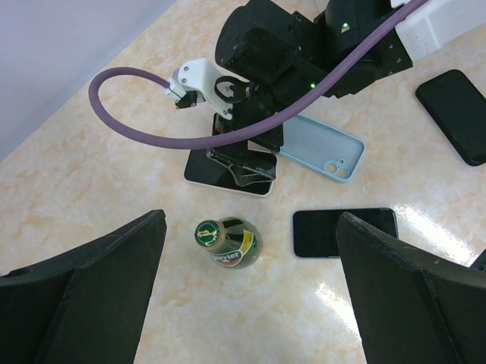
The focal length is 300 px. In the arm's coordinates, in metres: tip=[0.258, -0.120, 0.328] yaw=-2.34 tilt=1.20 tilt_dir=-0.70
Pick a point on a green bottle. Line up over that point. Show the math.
Green bottle: pixel (231, 240)
Where the gripper would land: (289, 261)
Gap right in the image ~ -0.051 m
Gap up in the image ~ 0.014 m
Image right, in the arm's axes = (cos(yaw), sin(yaw)) = (cos(-2.34), sin(-2.34)) = (-0.696, -0.718)
Image up, in the arm's axes = (-sin(yaw), cos(yaw)) = (0.718, -0.696)
Move = gap right * image right + gap up * image up = -0.051 * (-0.696, -0.718) + 0.014 * (0.718, -0.696) = (0.046, 0.027) m
New position = tip + move = (0.258, -0.120) + (0.046, 0.027) = (0.304, -0.093) m
Distance to move = sqrt(0.046**2 + 0.027**2) = 0.053 m
Lined up before the move (within 0.02 m)? 0.053 >= 0.02, so no
